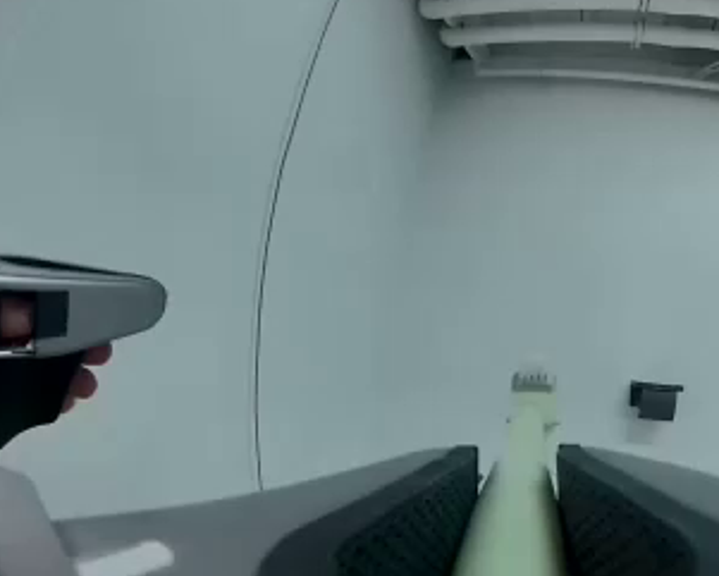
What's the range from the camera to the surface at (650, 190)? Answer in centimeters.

It's about 111.1 centimeters away.

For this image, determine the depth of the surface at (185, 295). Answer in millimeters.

I'd say 828 millimeters.

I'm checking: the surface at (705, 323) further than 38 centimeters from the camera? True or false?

True

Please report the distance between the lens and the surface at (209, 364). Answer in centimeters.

89.1 centimeters.

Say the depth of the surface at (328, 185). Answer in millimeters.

Roughly 1182 millimeters.

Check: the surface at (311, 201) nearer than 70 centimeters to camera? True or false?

False

